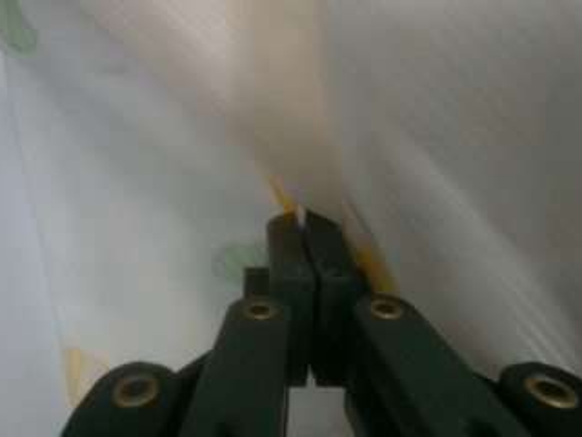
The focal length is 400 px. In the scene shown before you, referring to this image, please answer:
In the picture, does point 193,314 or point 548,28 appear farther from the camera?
point 193,314

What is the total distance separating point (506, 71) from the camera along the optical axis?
0.075 meters

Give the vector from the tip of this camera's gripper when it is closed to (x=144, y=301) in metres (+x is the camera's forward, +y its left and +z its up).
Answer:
(0.017, 0.050, -0.021)

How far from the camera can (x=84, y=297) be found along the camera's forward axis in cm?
12.8

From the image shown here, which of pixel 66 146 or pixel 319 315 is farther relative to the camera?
pixel 66 146

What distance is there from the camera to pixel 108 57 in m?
0.130

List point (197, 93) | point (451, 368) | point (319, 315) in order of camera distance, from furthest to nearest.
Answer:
point (197, 93) → point (319, 315) → point (451, 368)

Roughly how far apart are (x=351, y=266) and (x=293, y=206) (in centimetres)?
3.5

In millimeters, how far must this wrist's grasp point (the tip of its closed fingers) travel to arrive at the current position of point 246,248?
22

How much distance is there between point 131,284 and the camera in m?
0.131

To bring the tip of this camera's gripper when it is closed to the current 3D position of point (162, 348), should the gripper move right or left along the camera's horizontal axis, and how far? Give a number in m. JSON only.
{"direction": "left", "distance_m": 0.042}

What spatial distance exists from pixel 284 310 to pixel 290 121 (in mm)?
46

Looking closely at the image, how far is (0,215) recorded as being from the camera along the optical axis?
0.495 feet

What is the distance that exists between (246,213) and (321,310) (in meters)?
0.055

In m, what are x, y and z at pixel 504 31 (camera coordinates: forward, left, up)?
(0.073, -0.038, 0.033)

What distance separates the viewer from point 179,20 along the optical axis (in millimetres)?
93

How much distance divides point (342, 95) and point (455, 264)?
44 millimetres

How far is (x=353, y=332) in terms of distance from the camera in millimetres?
69

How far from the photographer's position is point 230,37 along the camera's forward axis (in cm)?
9.2

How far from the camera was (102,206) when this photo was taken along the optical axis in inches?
5.41

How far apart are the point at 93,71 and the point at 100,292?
0.255 ft

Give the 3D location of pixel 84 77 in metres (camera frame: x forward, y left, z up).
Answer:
(0.139, 0.076, 0.052)

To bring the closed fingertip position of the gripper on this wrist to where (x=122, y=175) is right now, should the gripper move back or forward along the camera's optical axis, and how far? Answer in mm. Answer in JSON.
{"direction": "forward", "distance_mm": 26}

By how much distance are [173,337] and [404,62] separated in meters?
0.104

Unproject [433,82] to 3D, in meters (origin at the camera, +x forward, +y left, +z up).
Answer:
(0.078, -0.027, 0.026)

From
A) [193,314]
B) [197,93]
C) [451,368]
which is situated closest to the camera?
[451,368]

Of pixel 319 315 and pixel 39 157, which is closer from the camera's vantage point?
pixel 319 315
